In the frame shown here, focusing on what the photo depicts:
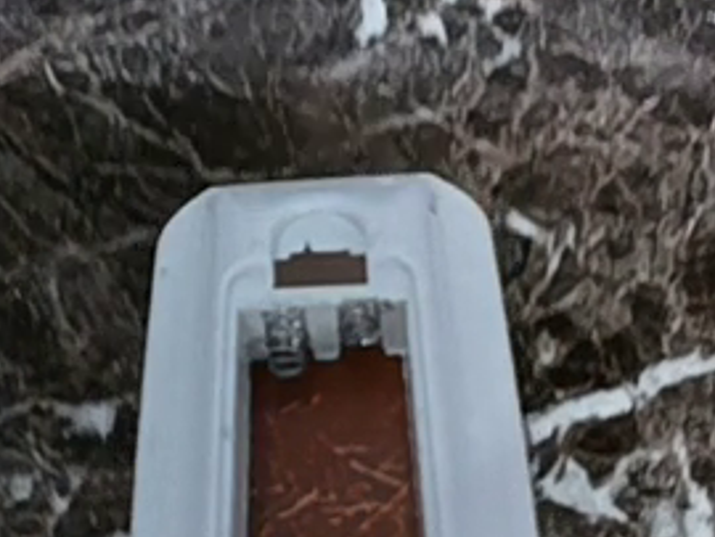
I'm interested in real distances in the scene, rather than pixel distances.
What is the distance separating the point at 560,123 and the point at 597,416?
64mm

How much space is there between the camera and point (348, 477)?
10.5 cm

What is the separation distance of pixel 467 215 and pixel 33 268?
8.8 cm

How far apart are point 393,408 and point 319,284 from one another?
0.019m

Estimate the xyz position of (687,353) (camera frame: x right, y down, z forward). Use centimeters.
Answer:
(7.1, 1.8, 18.7)

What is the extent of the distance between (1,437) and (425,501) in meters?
0.096

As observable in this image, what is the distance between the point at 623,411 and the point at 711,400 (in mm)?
22

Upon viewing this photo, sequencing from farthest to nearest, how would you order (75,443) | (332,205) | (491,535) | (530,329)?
(530,329) → (75,443) → (332,205) → (491,535)

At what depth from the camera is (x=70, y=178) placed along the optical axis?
0.570 ft

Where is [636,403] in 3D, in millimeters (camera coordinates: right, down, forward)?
(58, 28, 182)

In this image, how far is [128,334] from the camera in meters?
0.168

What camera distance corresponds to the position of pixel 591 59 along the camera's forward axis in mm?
201

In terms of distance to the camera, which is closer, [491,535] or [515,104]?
[491,535]

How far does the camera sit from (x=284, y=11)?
19.1cm

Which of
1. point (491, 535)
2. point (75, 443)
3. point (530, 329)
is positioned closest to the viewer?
point (491, 535)

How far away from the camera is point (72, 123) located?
0.580ft

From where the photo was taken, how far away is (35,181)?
17.3 cm

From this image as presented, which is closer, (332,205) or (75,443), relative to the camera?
(332,205)

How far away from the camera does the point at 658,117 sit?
0.657 ft

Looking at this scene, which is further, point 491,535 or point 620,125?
point 620,125

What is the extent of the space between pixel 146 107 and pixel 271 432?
9.4 centimetres

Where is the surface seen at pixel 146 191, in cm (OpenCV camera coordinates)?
(-4.1, -1.5, 17.6)

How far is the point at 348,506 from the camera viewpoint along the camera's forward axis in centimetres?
10.3
